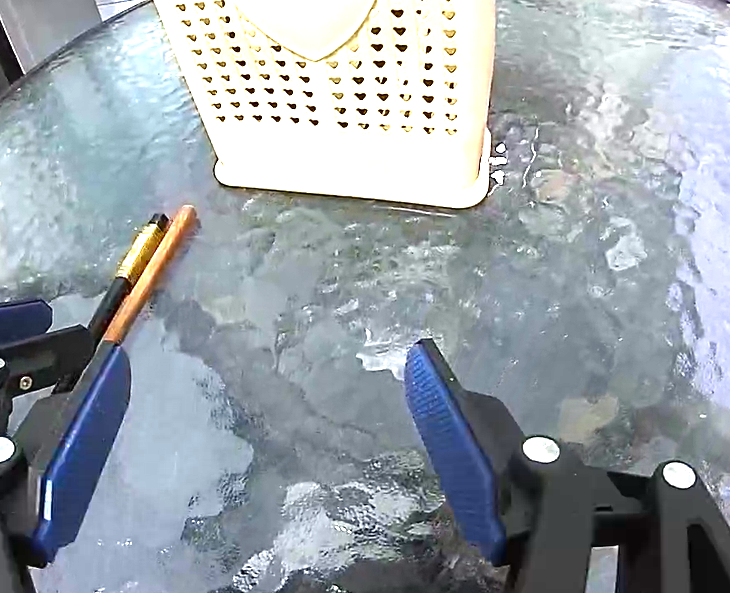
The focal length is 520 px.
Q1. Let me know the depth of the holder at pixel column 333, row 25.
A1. About 16.2 cm.

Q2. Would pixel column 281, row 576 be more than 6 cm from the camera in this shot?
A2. Yes.

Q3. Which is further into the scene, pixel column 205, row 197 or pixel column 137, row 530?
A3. Pixel column 205, row 197.

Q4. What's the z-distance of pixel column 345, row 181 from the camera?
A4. About 22.7 cm.

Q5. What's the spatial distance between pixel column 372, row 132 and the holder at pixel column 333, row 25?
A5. About 5.0 cm.

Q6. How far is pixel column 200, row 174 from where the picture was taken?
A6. About 25.3 cm.

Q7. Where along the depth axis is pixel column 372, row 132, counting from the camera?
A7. About 20.1 cm.

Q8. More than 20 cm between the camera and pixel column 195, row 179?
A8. Yes.

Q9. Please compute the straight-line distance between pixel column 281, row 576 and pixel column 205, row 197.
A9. About 17.8 cm.

